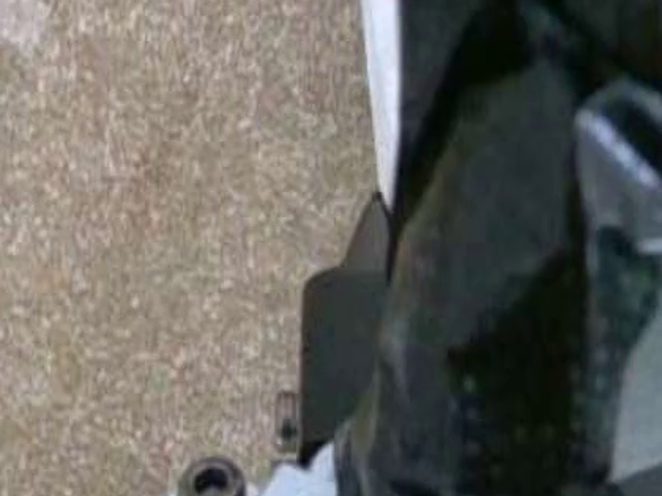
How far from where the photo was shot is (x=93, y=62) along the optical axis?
0.928 feet

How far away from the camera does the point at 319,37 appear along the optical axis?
30.8cm

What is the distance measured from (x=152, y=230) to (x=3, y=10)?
0.259 feet

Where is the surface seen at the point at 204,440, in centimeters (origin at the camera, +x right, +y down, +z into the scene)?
(-5.0, 5.6, 29.7)

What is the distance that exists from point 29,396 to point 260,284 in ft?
0.299

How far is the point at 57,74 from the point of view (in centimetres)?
27.9

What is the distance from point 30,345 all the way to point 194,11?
11.2cm

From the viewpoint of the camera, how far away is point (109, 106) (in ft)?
0.934

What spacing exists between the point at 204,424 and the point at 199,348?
22 millimetres

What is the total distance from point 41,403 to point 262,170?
105 millimetres

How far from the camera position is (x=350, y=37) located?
1.023ft

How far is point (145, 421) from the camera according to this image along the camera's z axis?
29.1cm

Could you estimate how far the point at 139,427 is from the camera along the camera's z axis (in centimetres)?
29.0

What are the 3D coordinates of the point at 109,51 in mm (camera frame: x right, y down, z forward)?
(-83, -55, 284)

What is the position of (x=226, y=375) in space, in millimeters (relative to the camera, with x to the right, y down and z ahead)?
(-42, 38, 299)

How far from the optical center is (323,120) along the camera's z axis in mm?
309

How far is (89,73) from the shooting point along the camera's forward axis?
11.12 inches

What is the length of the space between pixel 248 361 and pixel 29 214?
9.1 centimetres
